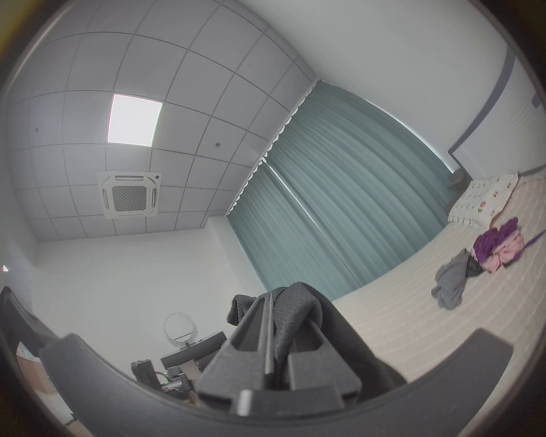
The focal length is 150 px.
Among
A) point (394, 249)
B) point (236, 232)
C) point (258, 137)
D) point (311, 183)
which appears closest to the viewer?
point (394, 249)

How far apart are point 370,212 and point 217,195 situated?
8.474 ft

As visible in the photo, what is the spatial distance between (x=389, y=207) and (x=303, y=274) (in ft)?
4.958

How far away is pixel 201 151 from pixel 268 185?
122.1 centimetres

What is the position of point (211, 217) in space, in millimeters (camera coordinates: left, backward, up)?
(1374, -3187, 31)

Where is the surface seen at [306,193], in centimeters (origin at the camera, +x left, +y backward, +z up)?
(-49.4, -208.4, 36.1)

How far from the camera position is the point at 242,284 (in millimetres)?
2567

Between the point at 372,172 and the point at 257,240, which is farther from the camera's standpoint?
the point at 257,240

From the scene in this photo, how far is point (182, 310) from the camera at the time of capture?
1.942 m

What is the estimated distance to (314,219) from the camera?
201.8 cm

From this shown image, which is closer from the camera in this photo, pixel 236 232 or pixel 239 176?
pixel 239 176

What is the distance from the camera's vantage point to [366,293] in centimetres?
112.2

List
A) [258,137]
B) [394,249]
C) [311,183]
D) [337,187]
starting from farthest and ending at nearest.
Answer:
[258,137] → [311,183] → [337,187] → [394,249]

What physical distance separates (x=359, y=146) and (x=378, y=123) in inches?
15.31

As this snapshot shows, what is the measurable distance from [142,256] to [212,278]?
1.391 metres

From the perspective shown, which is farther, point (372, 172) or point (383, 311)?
point (372, 172)

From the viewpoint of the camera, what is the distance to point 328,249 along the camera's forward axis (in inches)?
74.92

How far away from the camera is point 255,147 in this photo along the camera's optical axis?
2.360m

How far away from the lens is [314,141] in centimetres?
194.2

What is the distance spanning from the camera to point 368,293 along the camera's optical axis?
109.2 centimetres

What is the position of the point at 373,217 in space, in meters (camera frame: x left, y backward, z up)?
(-1.178, -1.520, 0.016)

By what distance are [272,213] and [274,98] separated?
1.825m

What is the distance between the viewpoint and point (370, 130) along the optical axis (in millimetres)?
1431
